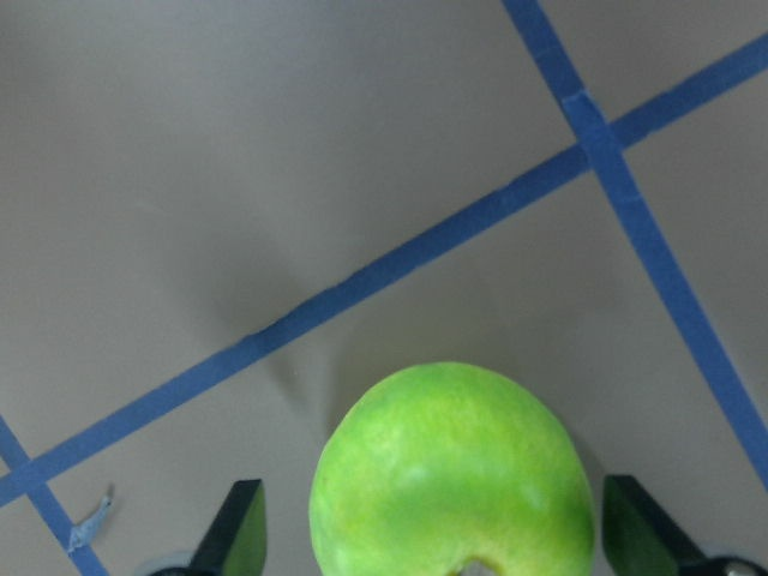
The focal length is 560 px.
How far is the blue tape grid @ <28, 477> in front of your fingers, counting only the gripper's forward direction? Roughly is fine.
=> About 5 centimeters
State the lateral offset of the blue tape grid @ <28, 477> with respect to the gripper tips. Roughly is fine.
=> Left 15 centimeters
